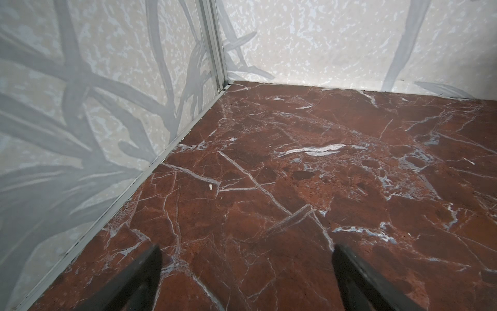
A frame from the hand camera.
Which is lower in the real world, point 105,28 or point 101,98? Point 101,98.
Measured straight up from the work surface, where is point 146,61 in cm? 9.8 cm.
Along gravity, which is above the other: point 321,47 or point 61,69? Point 61,69.
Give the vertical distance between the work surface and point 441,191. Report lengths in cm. 0.0 cm.
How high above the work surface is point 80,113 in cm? 8.1 cm.
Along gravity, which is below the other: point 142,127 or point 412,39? Point 142,127.
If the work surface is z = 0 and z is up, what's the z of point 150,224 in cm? 0.0 cm.
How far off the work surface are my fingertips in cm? 8.3 cm.
